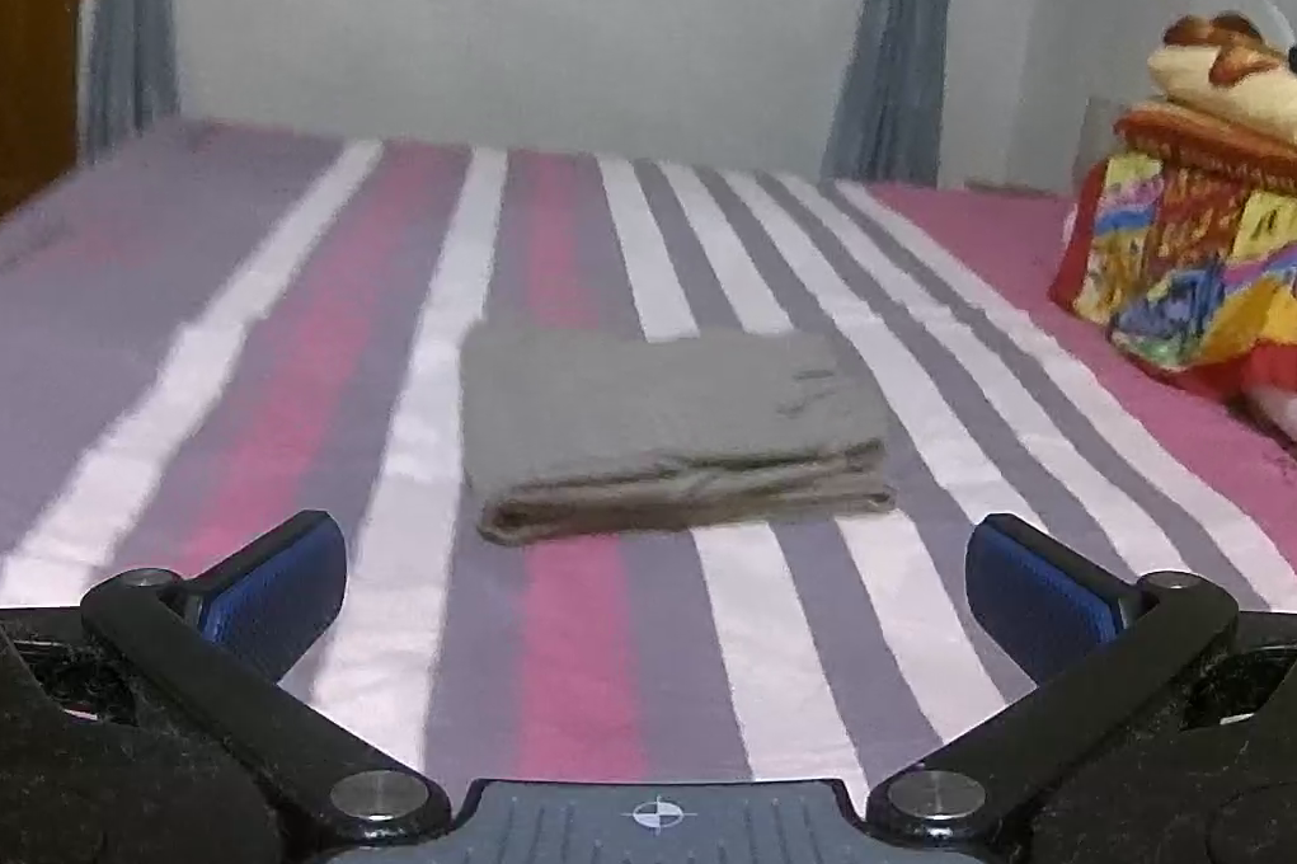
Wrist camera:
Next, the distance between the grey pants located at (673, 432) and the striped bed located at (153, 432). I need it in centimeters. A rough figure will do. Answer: 36 cm
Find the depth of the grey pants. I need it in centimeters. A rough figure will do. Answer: 60 cm
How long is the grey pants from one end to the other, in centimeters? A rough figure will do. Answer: 29 cm
